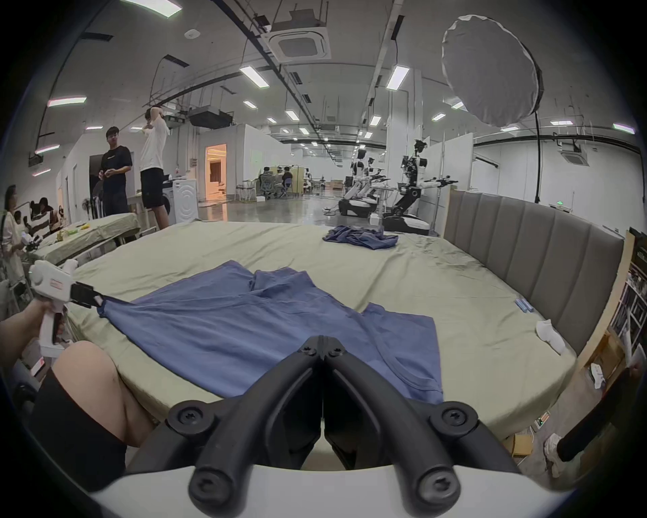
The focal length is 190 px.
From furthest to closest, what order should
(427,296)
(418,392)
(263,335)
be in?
(427,296) → (263,335) → (418,392)

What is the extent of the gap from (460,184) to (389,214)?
4.165 feet

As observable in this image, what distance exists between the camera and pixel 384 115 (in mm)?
5924

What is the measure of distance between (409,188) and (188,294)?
9.416 feet

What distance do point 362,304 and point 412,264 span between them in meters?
0.366

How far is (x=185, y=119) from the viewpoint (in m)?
4.873

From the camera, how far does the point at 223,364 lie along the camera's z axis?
25.9 centimetres

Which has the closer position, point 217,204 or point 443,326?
point 443,326

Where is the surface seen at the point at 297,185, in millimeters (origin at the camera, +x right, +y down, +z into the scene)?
(-1058, -2992, 7364)

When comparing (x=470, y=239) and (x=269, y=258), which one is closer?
(x=269, y=258)

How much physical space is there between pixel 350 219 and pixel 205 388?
407.7 centimetres

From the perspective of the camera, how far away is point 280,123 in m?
6.863

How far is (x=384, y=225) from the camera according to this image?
271.2 centimetres

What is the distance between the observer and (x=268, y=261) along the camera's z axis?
25.63 inches

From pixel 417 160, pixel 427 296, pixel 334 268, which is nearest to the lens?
pixel 427 296

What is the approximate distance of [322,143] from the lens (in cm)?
721.8

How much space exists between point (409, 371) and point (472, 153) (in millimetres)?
3060

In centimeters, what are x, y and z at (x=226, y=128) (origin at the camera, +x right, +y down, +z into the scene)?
(-386.3, -524.6, 586.5)

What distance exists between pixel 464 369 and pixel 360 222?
3700 mm

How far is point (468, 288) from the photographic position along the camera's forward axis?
0.539m

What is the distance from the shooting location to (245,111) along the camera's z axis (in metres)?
6.332

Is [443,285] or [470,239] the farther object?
[470,239]

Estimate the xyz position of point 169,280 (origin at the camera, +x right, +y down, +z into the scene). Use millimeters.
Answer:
(-473, 64, 463)
